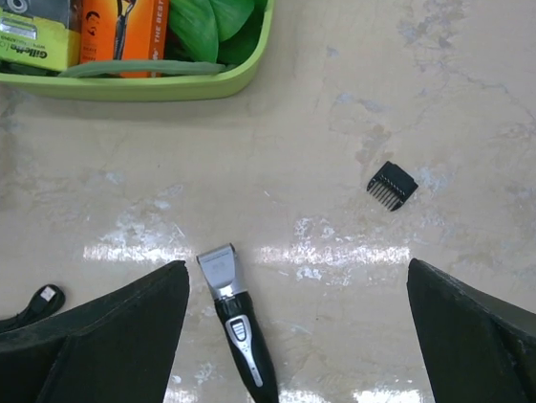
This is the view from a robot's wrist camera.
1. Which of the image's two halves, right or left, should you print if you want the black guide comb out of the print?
left
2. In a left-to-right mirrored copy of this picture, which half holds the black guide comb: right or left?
left
